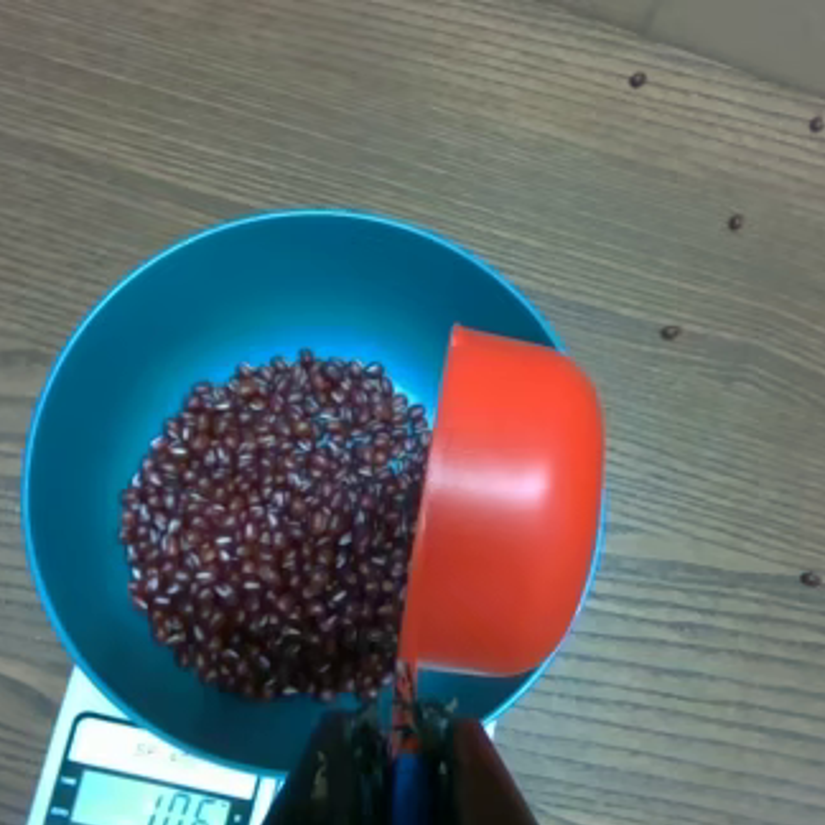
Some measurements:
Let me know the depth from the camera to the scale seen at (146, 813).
286 millimetres
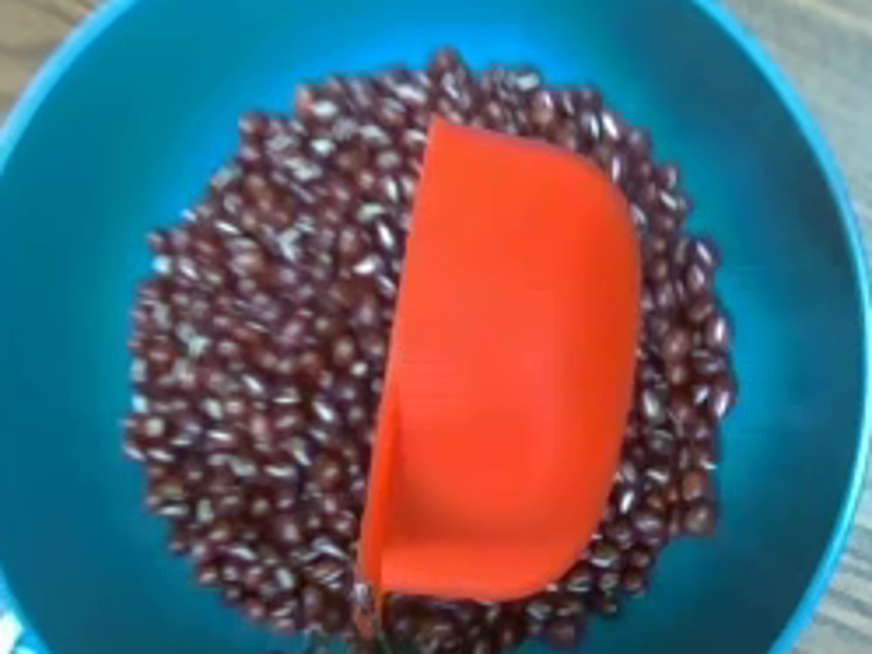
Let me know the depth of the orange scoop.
126 millimetres
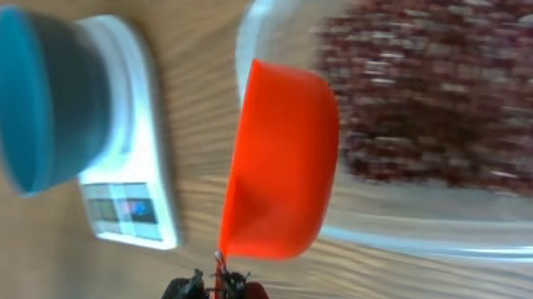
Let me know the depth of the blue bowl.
352 millimetres
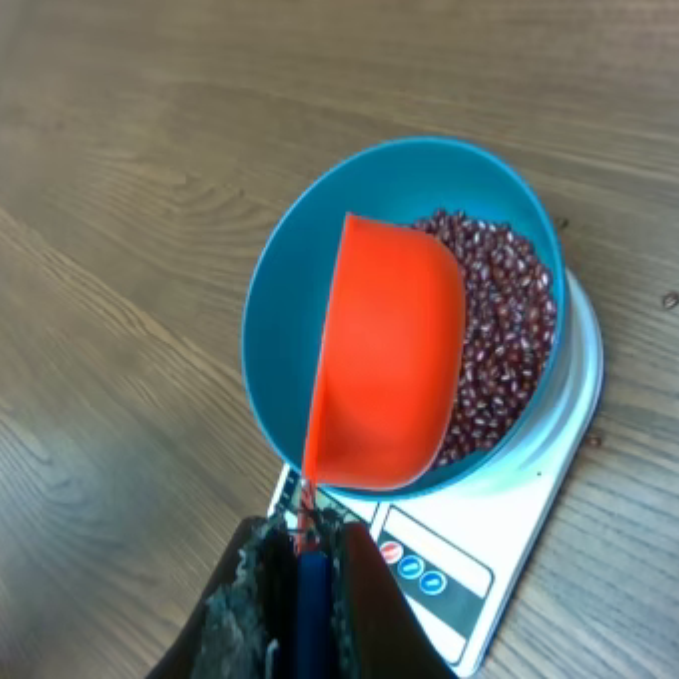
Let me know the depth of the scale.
328 millimetres
